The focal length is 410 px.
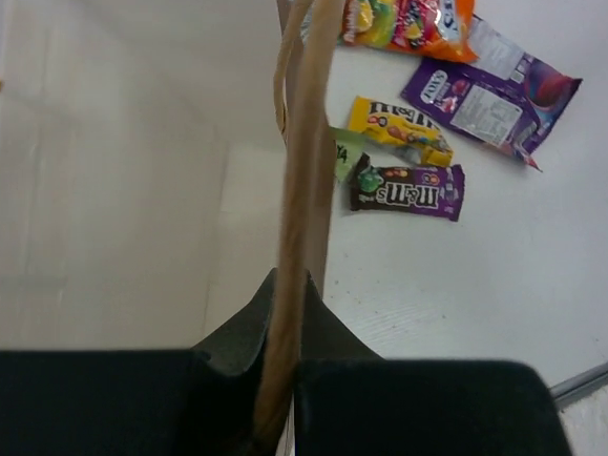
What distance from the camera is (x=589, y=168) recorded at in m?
0.483

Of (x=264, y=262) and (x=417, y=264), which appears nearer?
(x=264, y=262)

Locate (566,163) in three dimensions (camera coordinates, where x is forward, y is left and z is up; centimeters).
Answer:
(47.9, -31.3, 7.7)

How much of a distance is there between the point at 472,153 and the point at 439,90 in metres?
0.081

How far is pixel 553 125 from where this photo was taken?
46.7 cm

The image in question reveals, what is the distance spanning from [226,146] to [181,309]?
0.113 meters

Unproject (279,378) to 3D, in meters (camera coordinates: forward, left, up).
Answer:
(0.071, 0.004, -0.026)

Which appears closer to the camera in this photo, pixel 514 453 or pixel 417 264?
pixel 514 453

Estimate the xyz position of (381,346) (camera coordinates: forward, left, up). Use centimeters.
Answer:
(42.3, -8.1, -12.2)

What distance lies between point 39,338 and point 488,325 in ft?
1.359

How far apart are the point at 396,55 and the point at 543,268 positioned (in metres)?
0.294

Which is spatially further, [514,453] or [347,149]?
[347,149]

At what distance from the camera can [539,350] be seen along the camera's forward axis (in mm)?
446

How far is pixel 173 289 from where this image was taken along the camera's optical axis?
0.260 metres

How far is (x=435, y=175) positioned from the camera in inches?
17.20

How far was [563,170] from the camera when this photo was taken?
18.79 inches

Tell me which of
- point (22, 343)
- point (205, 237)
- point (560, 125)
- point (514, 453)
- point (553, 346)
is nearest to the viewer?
point (514, 453)

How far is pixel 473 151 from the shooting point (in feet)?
1.515

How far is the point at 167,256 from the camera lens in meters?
0.256

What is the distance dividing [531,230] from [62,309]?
462mm

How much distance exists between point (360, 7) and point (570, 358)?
448mm

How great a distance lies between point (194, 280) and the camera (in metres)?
0.271

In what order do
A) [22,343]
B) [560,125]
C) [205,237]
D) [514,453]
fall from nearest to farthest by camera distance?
[514,453] → [22,343] → [205,237] → [560,125]
